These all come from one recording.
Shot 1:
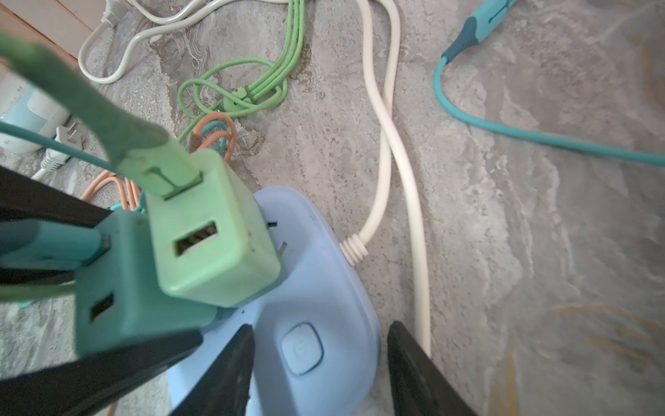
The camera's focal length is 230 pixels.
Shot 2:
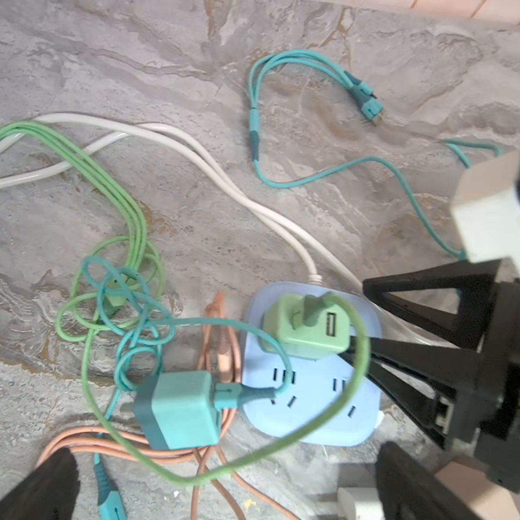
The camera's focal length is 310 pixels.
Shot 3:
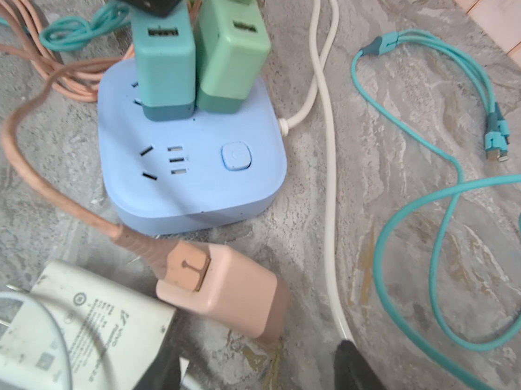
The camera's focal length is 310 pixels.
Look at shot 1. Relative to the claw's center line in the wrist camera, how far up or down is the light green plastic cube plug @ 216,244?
The tool-frame vertical offset from the gripper line to the light green plastic cube plug @ 216,244 comes out to 5.1 cm up.
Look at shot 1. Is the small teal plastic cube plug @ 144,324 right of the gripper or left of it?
The small teal plastic cube plug @ 144,324 lies to the gripper's left.
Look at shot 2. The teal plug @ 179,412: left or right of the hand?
The teal plug @ 179,412 is positioned to the gripper's left.
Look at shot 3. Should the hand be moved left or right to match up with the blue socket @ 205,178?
Compared with the jaws, the blue socket @ 205,178 is off to the left.
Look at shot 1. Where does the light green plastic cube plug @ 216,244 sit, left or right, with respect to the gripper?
With the gripper as reference, the light green plastic cube plug @ 216,244 sits to the left.
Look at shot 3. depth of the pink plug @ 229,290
The depth of the pink plug @ 229,290 is 12.2 cm.
